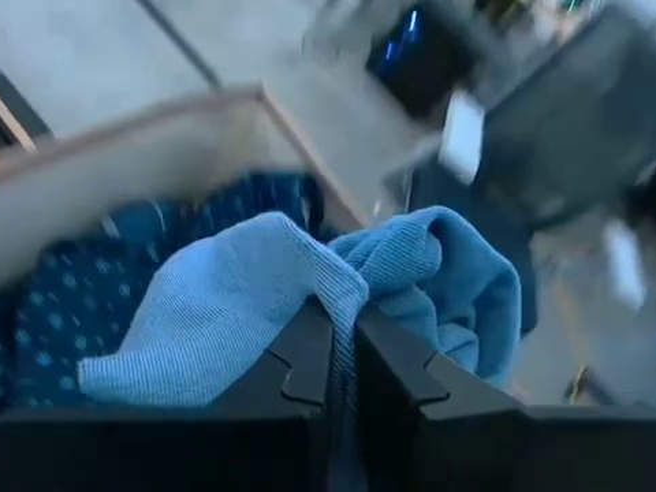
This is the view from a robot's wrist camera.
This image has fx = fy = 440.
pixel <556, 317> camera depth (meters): 2.80
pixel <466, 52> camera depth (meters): 2.77
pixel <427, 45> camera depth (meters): 2.83
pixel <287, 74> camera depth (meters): 2.44
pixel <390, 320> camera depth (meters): 0.09
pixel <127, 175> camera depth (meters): 0.22
